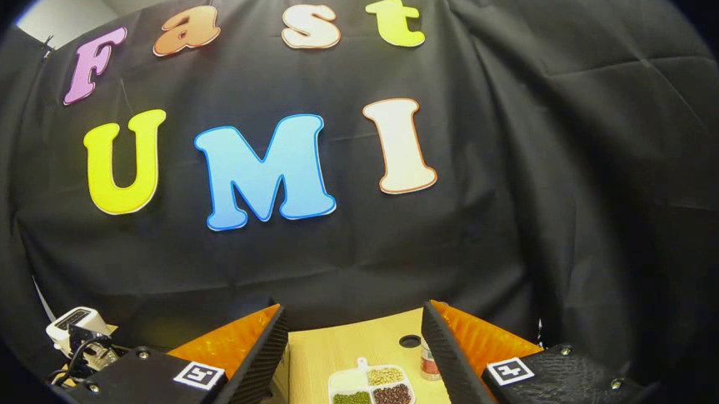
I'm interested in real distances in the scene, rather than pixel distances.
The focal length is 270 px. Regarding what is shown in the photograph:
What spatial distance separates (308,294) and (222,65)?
0.760 meters

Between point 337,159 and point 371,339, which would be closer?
point 371,339

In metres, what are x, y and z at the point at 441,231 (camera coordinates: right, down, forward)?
(0.239, 0.096, 0.746)

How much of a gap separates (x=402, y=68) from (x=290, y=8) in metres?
0.452

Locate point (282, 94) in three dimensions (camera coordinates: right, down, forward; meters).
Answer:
(-0.208, -0.330, 0.652)

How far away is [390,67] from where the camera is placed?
0.748 m

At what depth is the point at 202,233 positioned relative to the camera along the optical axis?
600mm

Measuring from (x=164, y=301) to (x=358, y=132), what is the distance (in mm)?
782

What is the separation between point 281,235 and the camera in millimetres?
654

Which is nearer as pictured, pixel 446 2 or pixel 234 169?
pixel 234 169

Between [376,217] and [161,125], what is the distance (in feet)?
2.192

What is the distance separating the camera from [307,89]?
67.3 cm

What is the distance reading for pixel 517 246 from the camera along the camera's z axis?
786mm

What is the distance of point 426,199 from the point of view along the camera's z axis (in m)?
0.747

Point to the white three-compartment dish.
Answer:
(371,399)

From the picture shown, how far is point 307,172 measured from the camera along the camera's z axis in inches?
26.43

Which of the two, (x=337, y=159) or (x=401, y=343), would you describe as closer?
(x=401, y=343)

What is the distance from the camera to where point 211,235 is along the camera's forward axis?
1.990 feet
